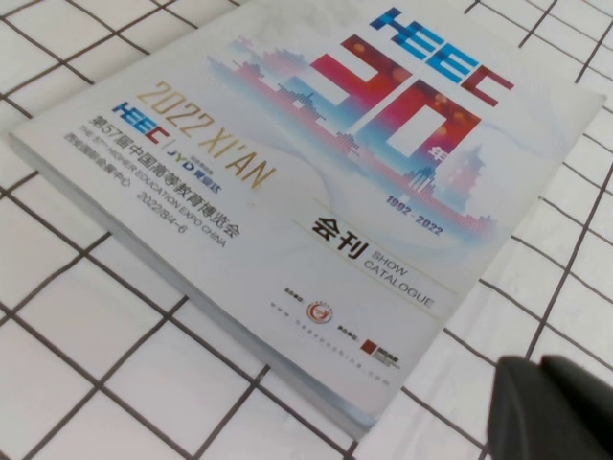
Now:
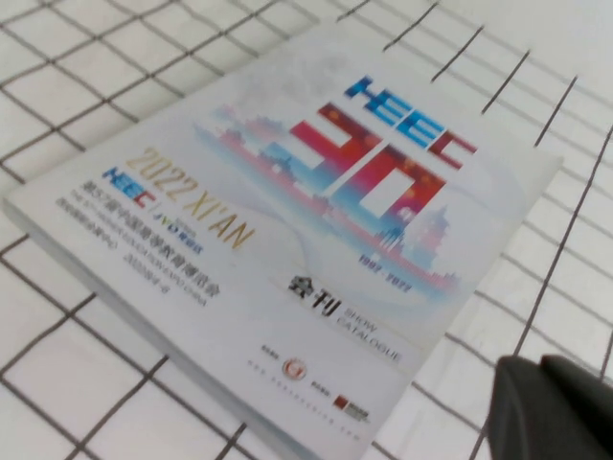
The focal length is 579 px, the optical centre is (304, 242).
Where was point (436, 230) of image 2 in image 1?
[469, 170]
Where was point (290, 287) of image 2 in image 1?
[314, 229]
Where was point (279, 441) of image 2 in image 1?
[303, 386]
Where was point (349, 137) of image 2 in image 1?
[375, 71]
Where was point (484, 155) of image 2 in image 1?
[521, 92]
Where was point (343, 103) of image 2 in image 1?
[369, 36]
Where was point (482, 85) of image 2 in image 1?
[519, 18]
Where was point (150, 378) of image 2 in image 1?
[170, 318]
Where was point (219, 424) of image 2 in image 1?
[242, 365]
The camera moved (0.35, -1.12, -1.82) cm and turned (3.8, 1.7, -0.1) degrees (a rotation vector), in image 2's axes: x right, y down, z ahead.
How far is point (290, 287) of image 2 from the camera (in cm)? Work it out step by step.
In image 1: (314, 229)
Lens distortion: small
Corrected for the turn = (314, 229) rotated by (-3.8, -1.7, 0.1) degrees = (297, 267)
Shift in y = 267 − 287 = -20 px
Pixels from centre = 267 − 242 = 25 px
Depth = (focal length × move down − pixels from centre × move ahead) ÷ shift = (579 × (-1.12) − 25 × (-1.82)) ÷ (-20) = (-648.48 − (-45.5)) ÷ (-20) = -602.98 ÷ (-20) = 30.1 cm
